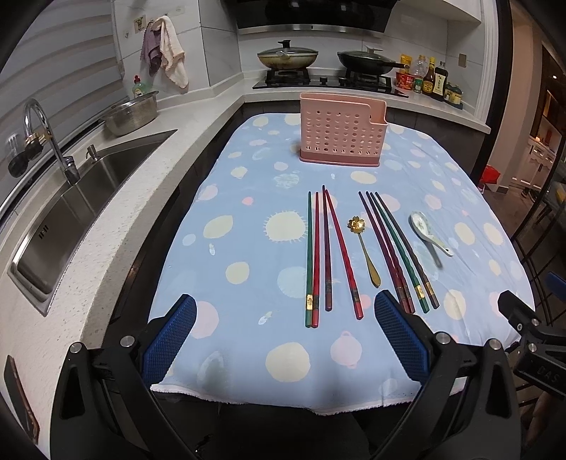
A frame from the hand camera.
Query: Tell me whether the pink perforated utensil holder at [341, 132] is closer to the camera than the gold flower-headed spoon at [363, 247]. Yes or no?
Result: No
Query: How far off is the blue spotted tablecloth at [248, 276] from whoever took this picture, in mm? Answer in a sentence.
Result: Seen from the camera, the blue spotted tablecloth at [248, 276] lies at a depth of 276mm.
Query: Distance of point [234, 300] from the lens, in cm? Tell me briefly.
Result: In camera coordinates, point [234, 300] has a depth of 25.3cm.
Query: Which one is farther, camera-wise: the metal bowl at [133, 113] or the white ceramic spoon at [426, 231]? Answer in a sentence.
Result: Between the metal bowl at [133, 113] and the white ceramic spoon at [426, 231], the object deeper in the scene is the metal bowl.
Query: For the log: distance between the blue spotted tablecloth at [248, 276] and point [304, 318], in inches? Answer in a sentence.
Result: Measured point to point, the blue spotted tablecloth at [248, 276] and point [304, 318] are 3.6in apart.
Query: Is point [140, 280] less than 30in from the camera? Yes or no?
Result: Yes
